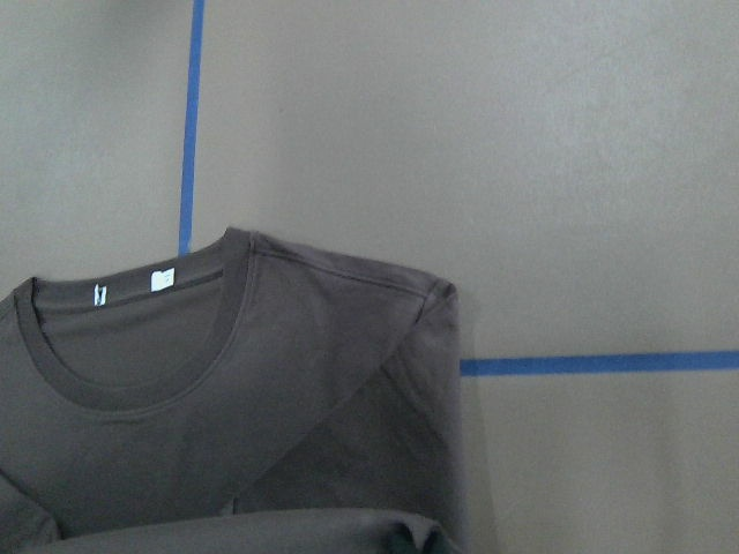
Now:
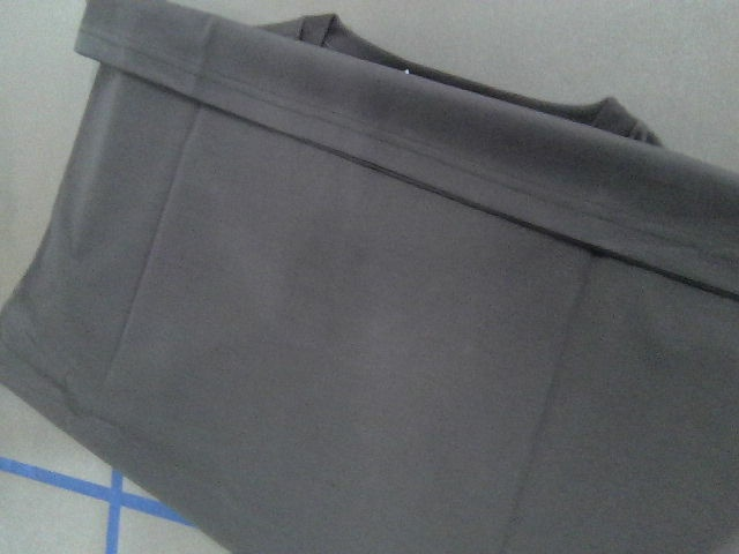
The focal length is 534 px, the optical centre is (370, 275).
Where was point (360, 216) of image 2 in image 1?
out of view
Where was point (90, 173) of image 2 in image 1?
out of view
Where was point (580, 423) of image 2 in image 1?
out of view
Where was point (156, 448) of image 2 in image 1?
out of view
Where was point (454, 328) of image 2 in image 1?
out of view
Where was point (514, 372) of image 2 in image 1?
out of view
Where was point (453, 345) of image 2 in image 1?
out of view
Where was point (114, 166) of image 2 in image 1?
out of view
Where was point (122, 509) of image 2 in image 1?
out of view
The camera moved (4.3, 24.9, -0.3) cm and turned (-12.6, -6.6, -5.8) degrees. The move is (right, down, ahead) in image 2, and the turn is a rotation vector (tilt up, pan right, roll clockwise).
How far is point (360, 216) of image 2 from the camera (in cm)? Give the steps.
Match in image 1: out of view, so can't triangulate
Depth: about 32.1 cm
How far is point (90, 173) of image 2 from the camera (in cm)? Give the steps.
Match in image 1: out of view, so can't triangulate
Depth: about 38.9 cm
